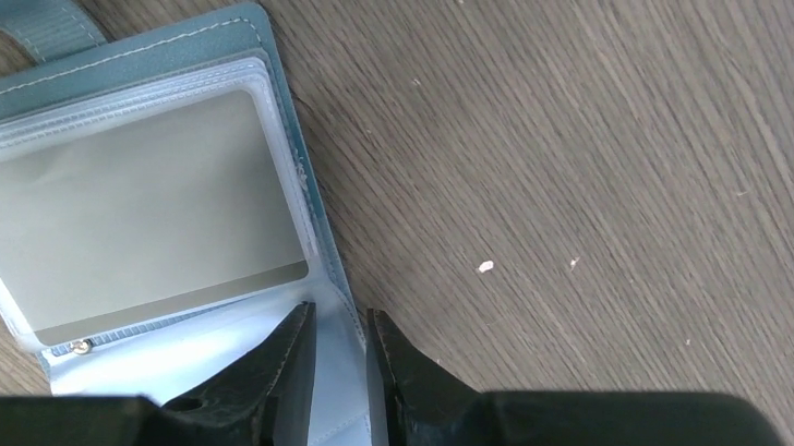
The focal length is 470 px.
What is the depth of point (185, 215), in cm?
13.4
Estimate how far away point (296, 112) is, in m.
0.132
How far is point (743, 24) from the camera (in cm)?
13.3
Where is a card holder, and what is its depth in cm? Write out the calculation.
Pixel: (142, 234)
Opposite edges: (14, 335), (331, 239)
Apparent span = √((331 - 14)² + (335 - 239)²) = 331 px
True span ≈ 10.1 cm
Distance from the camera = focal length · true span / apparent span = 470 · 10.1 / 331 = 14.3 cm
